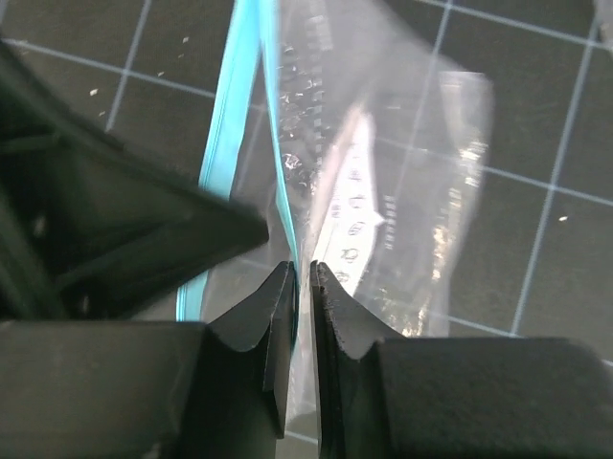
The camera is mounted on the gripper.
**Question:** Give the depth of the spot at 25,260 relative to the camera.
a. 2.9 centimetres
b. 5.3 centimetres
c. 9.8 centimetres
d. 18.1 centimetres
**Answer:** c

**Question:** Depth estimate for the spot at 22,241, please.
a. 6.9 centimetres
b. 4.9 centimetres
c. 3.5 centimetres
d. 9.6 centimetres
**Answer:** d

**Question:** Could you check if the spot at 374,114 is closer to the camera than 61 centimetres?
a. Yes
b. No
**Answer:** a

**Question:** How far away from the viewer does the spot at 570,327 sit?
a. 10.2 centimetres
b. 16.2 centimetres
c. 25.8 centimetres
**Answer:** c

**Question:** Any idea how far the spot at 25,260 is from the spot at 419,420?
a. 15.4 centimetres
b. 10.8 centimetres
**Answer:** b

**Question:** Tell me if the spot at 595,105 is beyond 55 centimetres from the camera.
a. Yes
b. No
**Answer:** b

